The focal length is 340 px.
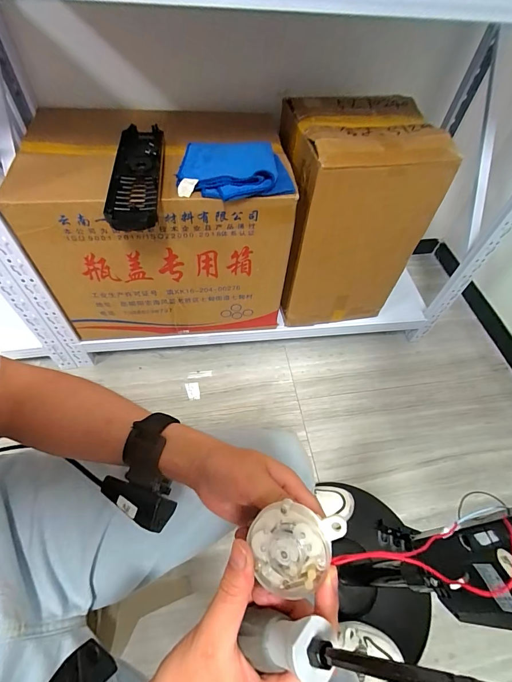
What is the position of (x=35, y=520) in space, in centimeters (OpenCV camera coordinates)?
(-23.4, 19.1, 36.2)

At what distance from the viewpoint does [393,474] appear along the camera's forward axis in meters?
0.996

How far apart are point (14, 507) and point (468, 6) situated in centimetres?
88.2

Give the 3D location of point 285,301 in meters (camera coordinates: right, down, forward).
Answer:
(0.088, -0.117, 1.022)

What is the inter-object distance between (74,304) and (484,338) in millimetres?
1451

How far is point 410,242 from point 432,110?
1.423ft

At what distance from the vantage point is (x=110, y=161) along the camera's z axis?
74.8 centimetres

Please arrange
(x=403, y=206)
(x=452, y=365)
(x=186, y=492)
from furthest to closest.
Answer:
(x=452, y=365) → (x=403, y=206) → (x=186, y=492)

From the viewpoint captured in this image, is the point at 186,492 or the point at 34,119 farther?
the point at 34,119

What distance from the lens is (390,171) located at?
696 millimetres

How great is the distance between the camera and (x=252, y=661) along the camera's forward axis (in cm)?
19.6

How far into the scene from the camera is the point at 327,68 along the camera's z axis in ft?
2.583

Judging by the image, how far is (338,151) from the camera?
679 mm

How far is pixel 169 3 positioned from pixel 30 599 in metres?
0.718

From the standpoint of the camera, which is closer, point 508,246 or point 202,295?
point 202,295

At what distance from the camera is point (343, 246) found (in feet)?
2.831

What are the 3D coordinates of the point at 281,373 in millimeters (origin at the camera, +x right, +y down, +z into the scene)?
(88, 114, 1177)

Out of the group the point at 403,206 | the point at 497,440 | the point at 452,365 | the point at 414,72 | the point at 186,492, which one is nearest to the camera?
the point at 186,492

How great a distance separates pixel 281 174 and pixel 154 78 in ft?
1.509

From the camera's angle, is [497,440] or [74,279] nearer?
[74,279]

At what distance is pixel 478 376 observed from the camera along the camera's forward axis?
124.2 cm

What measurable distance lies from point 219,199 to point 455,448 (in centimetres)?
99.9

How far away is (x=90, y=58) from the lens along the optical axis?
2.745ft
